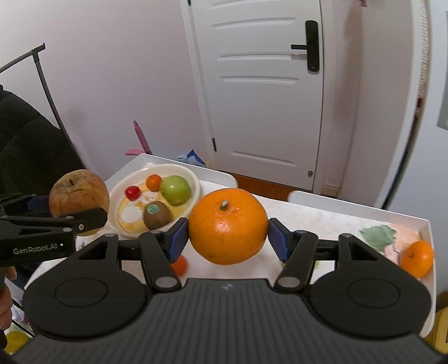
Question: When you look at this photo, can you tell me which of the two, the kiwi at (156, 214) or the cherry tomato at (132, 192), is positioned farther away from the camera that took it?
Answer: the cherry tomato

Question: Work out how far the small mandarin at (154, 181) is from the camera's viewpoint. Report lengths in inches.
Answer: 16.5 in

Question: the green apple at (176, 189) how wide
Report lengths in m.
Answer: 0.058 m

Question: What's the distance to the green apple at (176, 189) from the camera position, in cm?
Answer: 36.7 cm

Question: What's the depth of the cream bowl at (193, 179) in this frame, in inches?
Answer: 16.1 in

